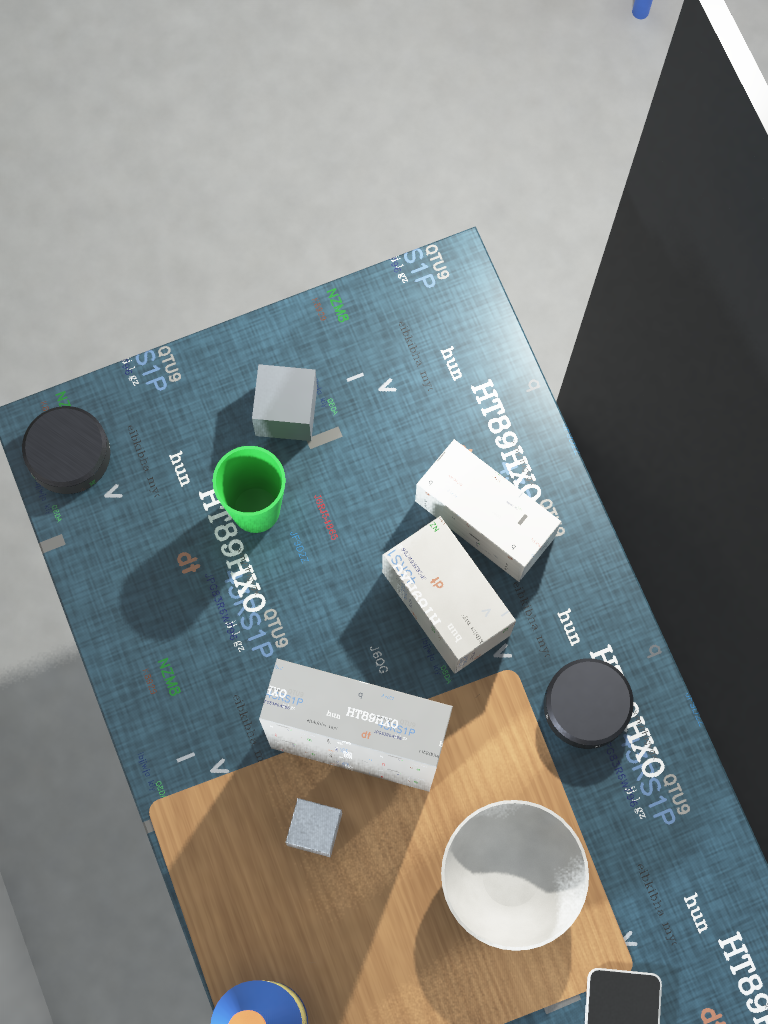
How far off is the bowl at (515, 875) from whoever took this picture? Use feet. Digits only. 5.6
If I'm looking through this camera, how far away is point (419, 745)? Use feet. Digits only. 5.1
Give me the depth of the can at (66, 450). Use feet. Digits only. 5.9
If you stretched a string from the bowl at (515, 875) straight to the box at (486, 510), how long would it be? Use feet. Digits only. 1.2
